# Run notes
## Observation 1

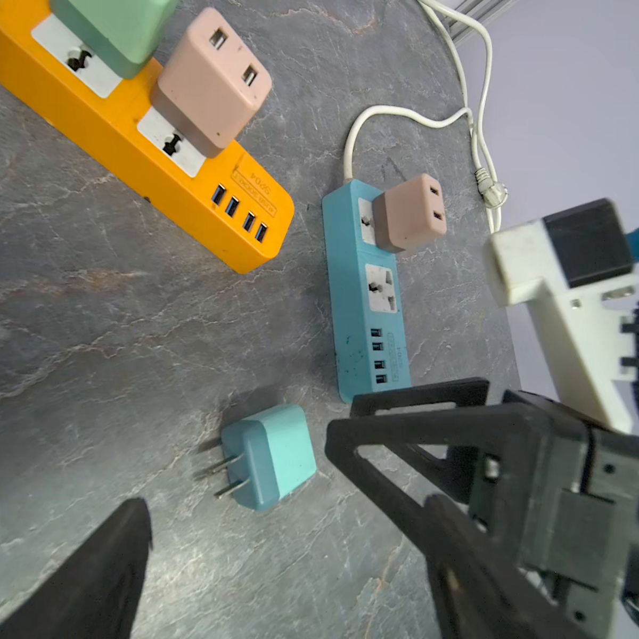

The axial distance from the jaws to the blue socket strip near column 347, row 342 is 16.7cm.
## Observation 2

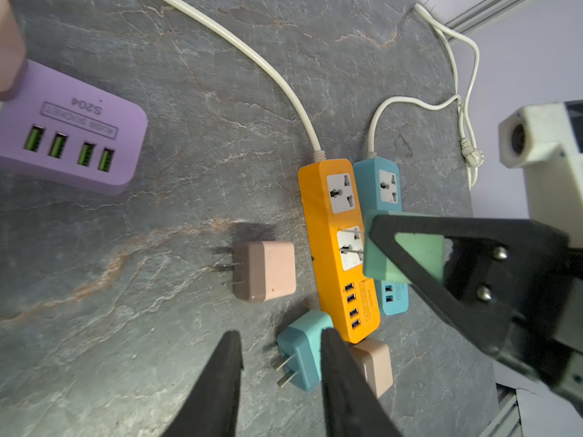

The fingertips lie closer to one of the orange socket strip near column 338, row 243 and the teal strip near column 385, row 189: the orange socket strip.
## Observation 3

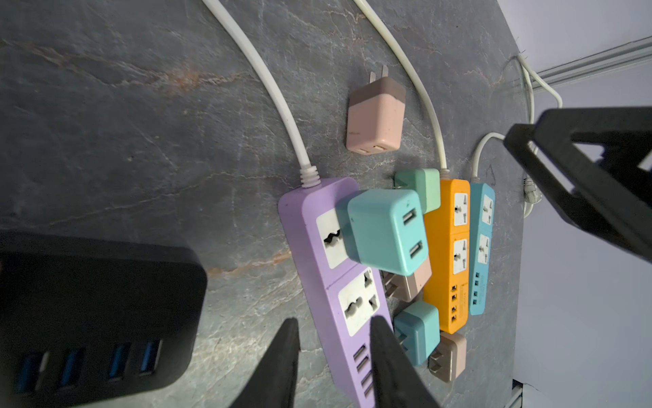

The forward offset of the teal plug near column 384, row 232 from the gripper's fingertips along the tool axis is 3.8cm.
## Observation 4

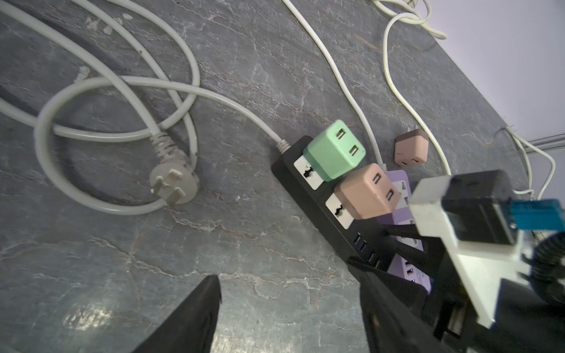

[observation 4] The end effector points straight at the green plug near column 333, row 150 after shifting 4.2cm right and 2.8cm up.
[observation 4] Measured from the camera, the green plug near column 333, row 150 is 16.9cm away.
